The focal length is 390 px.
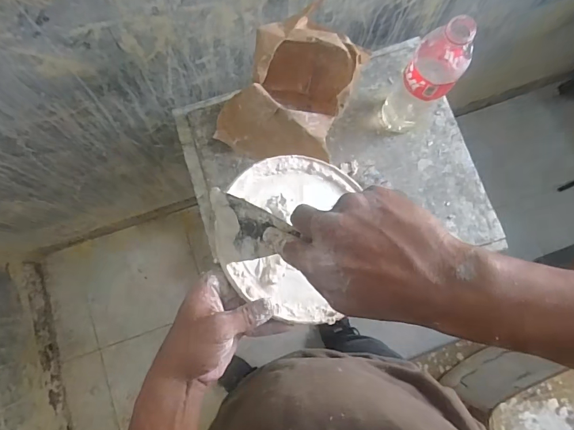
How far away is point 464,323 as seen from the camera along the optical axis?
23.3cm

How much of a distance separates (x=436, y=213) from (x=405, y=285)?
424mm

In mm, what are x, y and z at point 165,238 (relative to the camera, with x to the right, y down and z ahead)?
(-447, 85, 1406)

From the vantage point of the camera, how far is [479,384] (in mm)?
1216

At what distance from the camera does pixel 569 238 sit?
4.971 feet

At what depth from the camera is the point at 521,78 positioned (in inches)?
52.90

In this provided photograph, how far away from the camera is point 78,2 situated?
0.472m

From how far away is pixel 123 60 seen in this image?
603mm

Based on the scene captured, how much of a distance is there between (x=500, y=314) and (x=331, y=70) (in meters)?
0.390

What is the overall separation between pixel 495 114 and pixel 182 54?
1.531m

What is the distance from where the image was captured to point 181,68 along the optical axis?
2.205ft

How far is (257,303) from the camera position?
360 millimetres

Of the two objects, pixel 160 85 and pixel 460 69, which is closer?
pixel 460 69

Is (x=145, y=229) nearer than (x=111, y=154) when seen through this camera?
No

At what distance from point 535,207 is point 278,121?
58.78 inches

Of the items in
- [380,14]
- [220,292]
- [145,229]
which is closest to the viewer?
[220,292]

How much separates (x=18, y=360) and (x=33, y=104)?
0.890 metres

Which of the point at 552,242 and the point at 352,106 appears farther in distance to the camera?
the point at 552,242

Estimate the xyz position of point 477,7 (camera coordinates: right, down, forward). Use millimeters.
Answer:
(401, -438, 835)

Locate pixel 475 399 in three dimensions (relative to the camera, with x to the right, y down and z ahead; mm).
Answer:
(576, 566, 1213)

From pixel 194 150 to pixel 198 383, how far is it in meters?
0.390

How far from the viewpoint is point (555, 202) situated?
1562mm

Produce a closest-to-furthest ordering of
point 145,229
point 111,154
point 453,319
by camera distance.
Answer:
1. point 453,319
2. point 111,154
3. point 145,229
